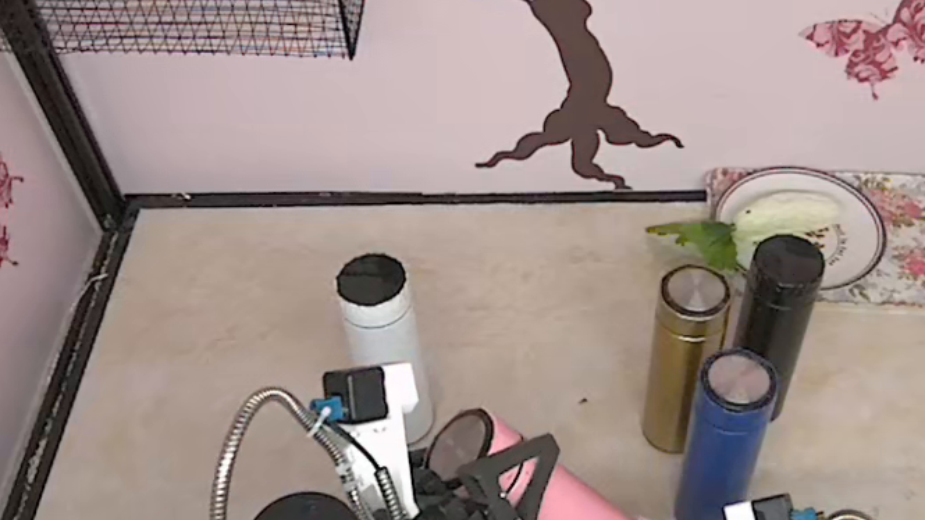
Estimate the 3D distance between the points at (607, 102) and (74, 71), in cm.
60.0
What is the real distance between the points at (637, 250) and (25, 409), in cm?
69.7
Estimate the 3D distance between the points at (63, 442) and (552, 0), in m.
0.682
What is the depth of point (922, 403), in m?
1.060
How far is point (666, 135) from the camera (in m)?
1.227
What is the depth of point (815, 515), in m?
0.723
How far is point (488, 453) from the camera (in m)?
0.620
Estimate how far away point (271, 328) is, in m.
1.111
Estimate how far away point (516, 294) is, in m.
1.146
